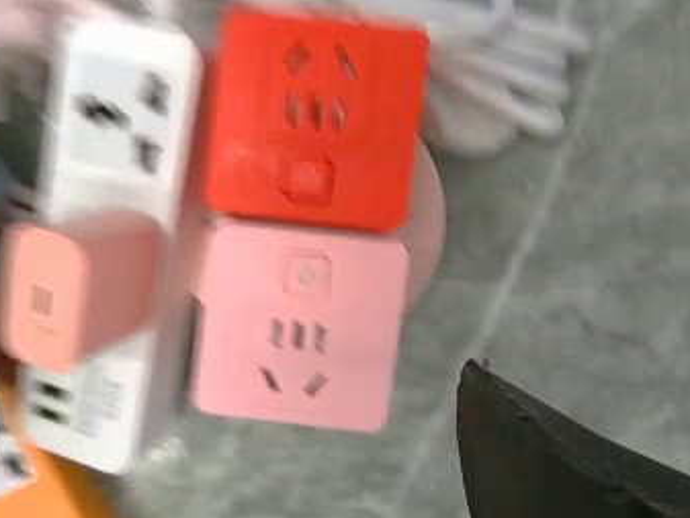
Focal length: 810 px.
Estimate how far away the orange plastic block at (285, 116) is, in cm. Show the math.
Physical size ≈ 6.0 cm
Opposite edges: (209, 108), (419, 132)
Apparent size = √((419 - 209)² + (132 - 108)²) = 211 px
Distance from the camera = focal length · physical size / apparent size = 810 · 6.0 / 211 = 23.0 cm
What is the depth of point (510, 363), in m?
0.327
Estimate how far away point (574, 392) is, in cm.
32.7
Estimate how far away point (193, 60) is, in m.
0.248
